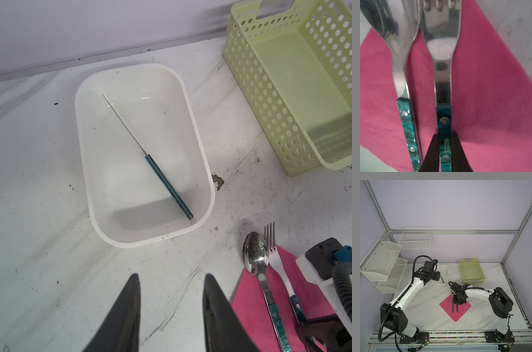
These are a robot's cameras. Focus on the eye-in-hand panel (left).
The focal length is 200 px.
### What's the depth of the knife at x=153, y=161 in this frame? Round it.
32cm.

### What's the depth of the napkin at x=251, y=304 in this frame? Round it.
29cm.

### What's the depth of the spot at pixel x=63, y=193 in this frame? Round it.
31cm.

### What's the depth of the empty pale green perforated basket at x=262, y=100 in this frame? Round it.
34cm.

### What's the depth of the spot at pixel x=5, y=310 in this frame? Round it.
27cm.

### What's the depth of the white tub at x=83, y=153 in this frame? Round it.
26cm.

